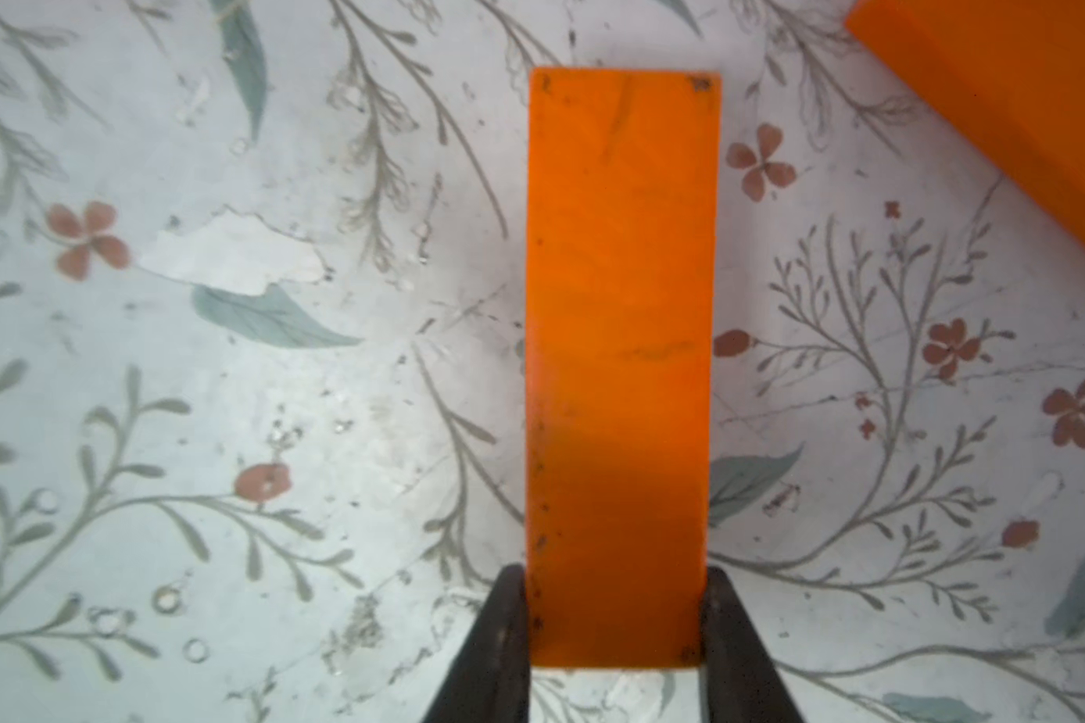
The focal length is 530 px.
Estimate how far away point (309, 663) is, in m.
0.113
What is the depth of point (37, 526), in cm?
10.5
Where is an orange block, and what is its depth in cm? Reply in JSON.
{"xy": [601, 198], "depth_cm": 8.3}
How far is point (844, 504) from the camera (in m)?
0.119
